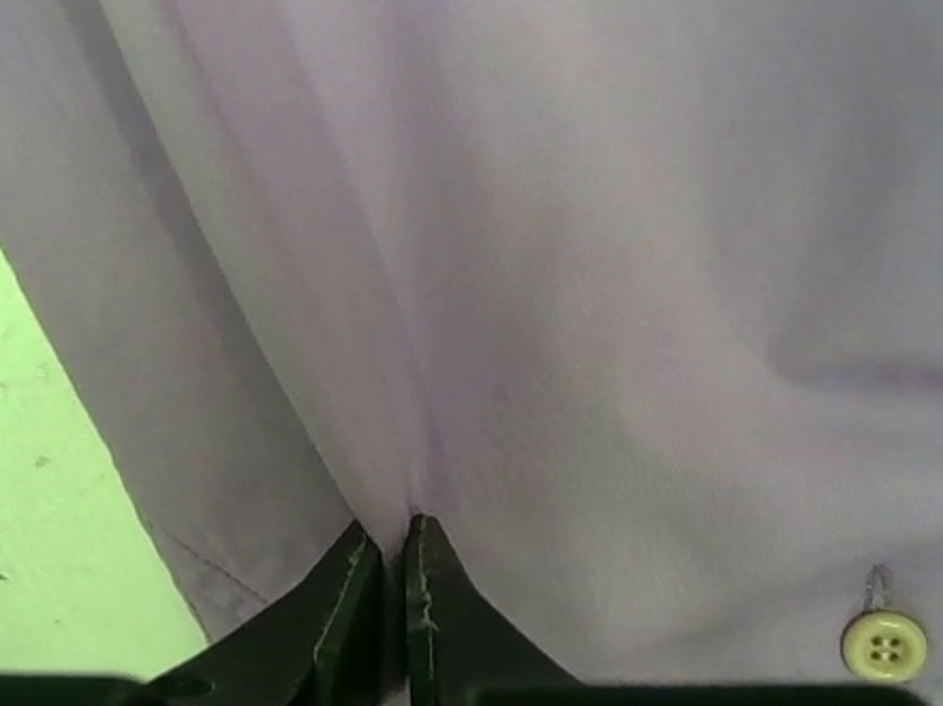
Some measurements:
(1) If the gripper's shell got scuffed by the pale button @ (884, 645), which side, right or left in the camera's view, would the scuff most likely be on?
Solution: right
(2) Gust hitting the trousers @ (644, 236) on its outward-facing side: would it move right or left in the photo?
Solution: left
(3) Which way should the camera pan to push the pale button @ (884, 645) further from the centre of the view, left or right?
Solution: left
